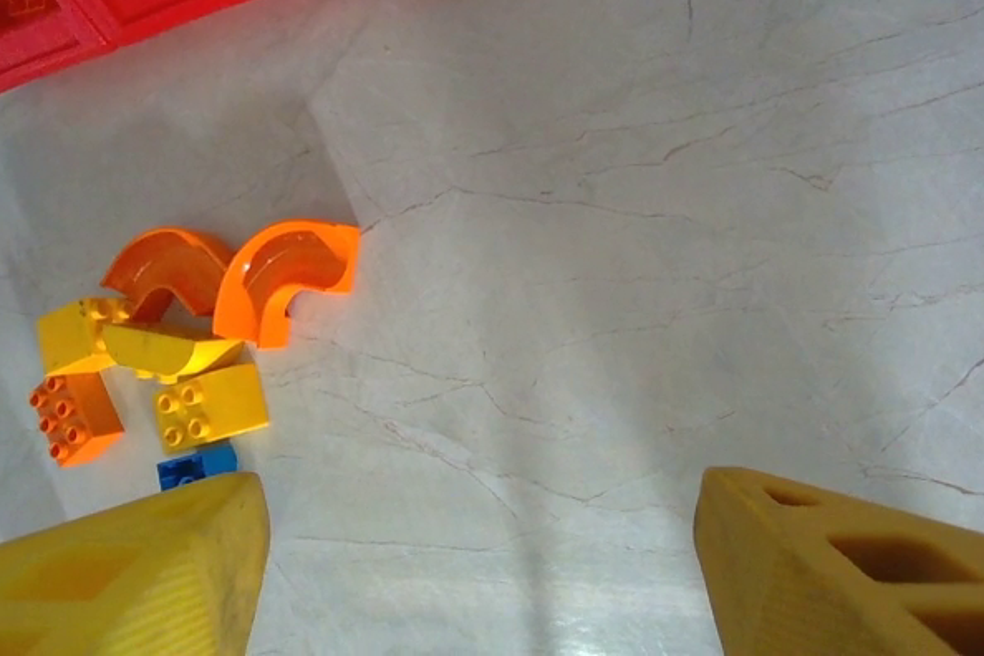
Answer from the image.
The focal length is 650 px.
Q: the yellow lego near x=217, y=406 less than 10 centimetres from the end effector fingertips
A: No
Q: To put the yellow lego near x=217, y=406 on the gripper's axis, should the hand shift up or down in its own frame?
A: Down
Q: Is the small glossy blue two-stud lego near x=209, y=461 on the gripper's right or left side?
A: Left
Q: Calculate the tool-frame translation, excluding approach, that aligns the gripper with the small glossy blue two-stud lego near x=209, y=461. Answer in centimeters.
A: 12.8 centimetres to the left / 15.3 centimetres down
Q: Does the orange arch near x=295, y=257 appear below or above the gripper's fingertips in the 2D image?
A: Above
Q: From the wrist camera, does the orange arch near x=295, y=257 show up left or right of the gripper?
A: Left
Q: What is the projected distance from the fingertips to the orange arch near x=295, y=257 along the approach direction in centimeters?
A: 20.8 centimetres
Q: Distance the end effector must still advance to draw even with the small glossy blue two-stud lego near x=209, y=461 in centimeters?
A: 16.9 centimetres
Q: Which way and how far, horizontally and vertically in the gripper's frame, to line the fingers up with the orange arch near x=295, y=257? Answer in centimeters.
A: 8.4 centimetres to the left / 6.2 centimetres down
